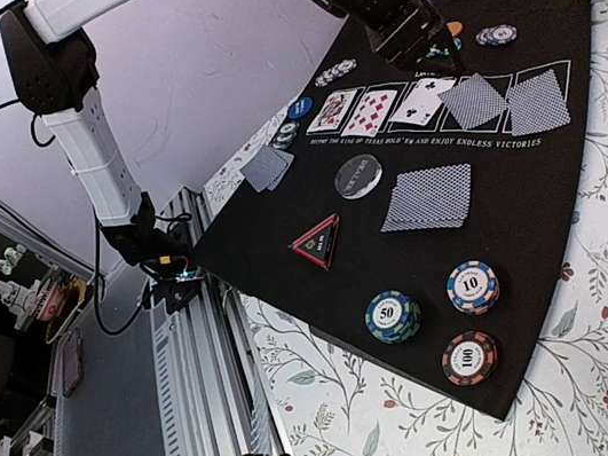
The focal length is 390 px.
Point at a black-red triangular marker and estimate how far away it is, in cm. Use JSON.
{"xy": [314, 245], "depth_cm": 43.4}
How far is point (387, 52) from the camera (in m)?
0.30
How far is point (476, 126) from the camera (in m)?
0.35
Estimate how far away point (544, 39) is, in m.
0.32
